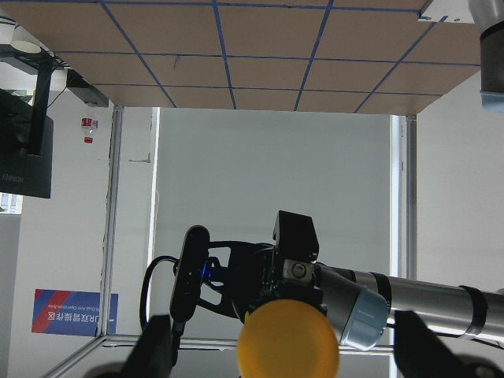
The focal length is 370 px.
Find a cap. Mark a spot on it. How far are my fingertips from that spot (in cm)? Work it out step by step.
Where the fingertips would meet: at (280, 320), depth: about 16.0 cm
Cap: at (287, 343), depth: about 20.6 cm
Forward = object depth - fingertip depth = 20.6 - 16.0 = 4.6 cm
Right of the fingertips: about 0.7 cm
Down from the fingertips: about 2.9 cm
Distance = sqrt(forward^2 + right^2 + down^2) = sqrt(4.6^2 + 0.7^2 + 2.9^2) = 5.5 cm
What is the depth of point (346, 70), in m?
1.069
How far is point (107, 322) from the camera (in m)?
1.398
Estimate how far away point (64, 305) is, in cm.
250.7
